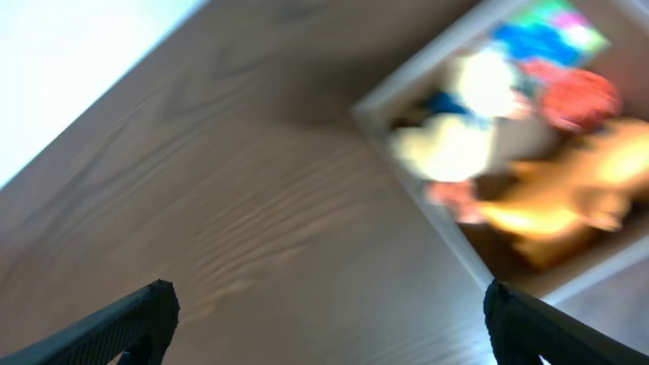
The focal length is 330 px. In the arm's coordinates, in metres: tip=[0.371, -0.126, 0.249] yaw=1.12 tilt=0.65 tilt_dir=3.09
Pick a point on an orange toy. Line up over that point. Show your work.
Orange toy: pixel (575, 192)
Spot straight below the gripper: (395, 247)
Gap right in the image ≈ 0.151 m
Gap up in the image ≈ 0.051 m
Image right, in the arm's axes = (cos(yaw), sin(yaw)) = (cos(1.12), sin(1.12)) = (0.436, 0.900)
Image up, in the arm's axes = (-sin(yaw), cos(yaw)) = (-0.900, 0.436)
Move = gap right × image right + gap up × image up = 0.151 × (0.436, 0.900) + 0.051 × (-0.900, 0.436) = (0.020, 0.158) m
Goal = tip + move = (0.371, -0.126) + (0.020, 0.158) = (0.391, 0.032) m
Length of the move = √(0.020² + 0.158²) = 0.159 m
Lined up to begin with (within 0.02 m)? 0.159 ≥ 0.02, so no
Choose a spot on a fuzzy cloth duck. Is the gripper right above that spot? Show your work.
Fuzzy cloth duck: pixel (442, 150)
Spot straight below the gripper: (395, 247)
Gap right in the image ≈ 0.044 m
Gap up in the image ≈ 0.083 m
Image right, in the arm's axes = (cos(yaw), sin(yaw)) = (cos(1.12), sin(1.12)) = (0.436, 0.900)
Image up, in the arm's axes = (-sin(yaw), cos(yaw)) = (-0.900, 0.436)
Move = gap right × image right + gap up × image up = 0.044 × (0.436, 0.900) + 0.083 × (-0.900, 0.436) = (-0.056, 0.076) m
Goal = tip + move = (0.371, -0.126) + (-0.056, 0.076) = (0.315, -0.050) m
Length of the move = √((-0.056)² + 0.076²) = 0.094 m
Lined up (within 0.02 m)? 0.094 ≥ 0.02, so no
